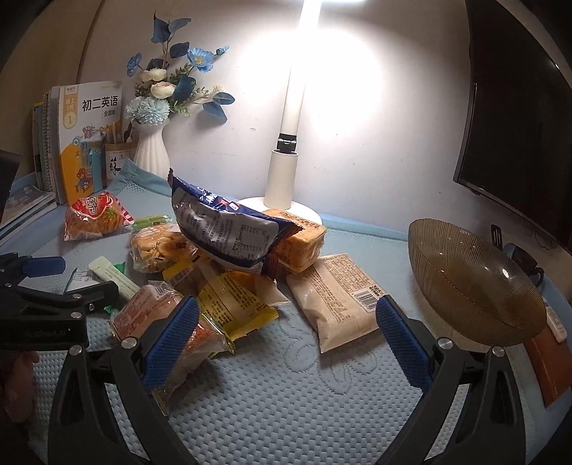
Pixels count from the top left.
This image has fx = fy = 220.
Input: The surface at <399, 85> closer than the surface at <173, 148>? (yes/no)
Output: yes
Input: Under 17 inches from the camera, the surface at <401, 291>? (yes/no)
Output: yes
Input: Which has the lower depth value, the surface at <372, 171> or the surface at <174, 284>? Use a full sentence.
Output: Of the surface at <372, 171> and the surface at <174, 284>, nearest the camera position is the surface at <174, 284>.
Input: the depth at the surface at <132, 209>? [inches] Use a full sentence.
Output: The distance from the camera to the surface at <132, 209> comes out to 12.7 inches.
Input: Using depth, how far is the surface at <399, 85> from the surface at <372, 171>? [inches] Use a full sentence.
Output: The segment joining the surface at <399, 85> and the surface at <372, 171> has a length of 7.6 inches.
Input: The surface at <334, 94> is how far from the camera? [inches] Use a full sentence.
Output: From the lens, the surface at <334, 94> is about 13.7 inches away.
